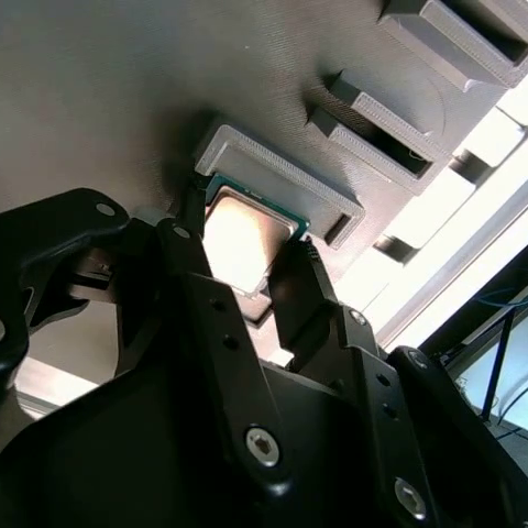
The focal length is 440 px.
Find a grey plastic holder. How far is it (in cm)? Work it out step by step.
Location: (228, 151)
Opposite edges: (202, 141), (353, 229)
Size in the image = √((353 - 202)² + (229 - 141)²) = 175 px
Actual size ≈ 5.9 cm
Distance from the camera = focal length · actual size / size in the image = 440 · 5.9 / 175 = 14.8 cm
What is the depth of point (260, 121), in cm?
14.3
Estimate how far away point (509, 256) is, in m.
0.177
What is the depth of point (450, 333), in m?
1.166
